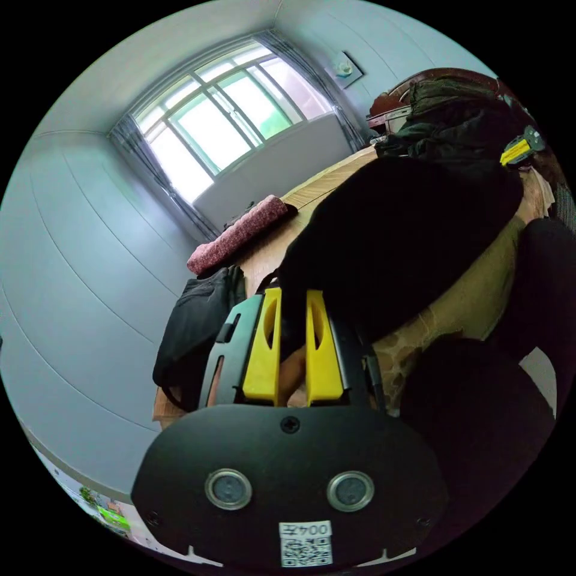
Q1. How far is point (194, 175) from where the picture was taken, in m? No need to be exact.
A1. 1.80m.

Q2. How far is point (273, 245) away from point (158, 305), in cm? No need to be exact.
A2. 116cm.

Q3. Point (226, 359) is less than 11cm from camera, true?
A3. Yes.

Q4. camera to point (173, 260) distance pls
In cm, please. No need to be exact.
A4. 158cm.

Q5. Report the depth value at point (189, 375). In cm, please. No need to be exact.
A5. 30cm.

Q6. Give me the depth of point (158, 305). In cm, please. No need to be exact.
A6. 114cm.

